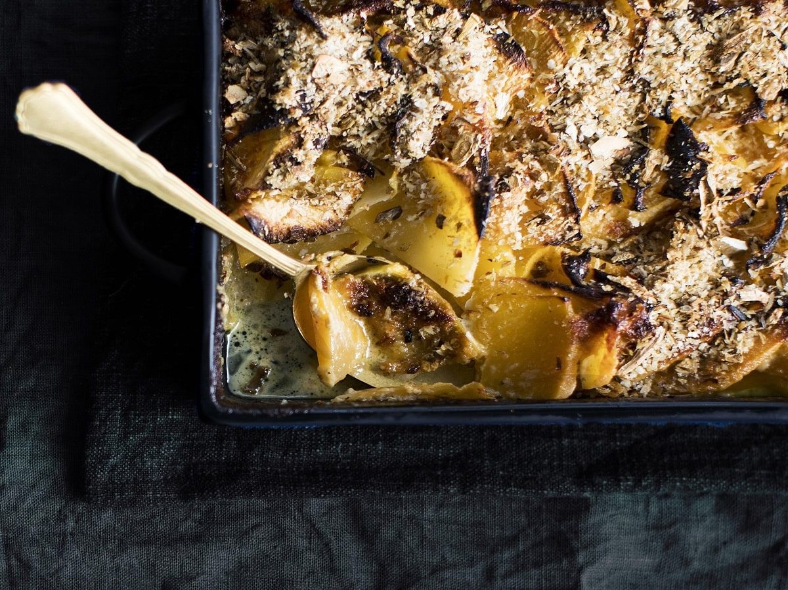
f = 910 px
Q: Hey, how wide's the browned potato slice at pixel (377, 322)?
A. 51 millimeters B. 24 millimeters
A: A. 51 millimeters
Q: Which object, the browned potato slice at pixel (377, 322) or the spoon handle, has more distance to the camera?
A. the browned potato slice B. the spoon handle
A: A. the browned potato slice
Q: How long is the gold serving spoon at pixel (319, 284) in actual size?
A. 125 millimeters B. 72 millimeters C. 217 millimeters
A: C. 217 millimeters
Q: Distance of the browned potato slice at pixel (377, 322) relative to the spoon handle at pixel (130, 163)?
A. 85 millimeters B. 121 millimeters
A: B. 121 millimeters
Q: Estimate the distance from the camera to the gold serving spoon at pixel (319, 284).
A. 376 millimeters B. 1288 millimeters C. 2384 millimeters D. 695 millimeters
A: A. 376 millimeters
